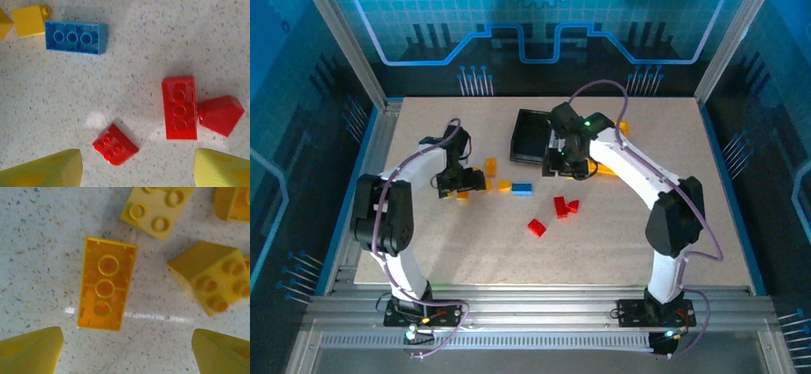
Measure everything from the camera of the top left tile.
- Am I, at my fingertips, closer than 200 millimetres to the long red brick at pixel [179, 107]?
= Yes
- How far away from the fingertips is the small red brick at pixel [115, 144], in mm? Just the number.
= 161
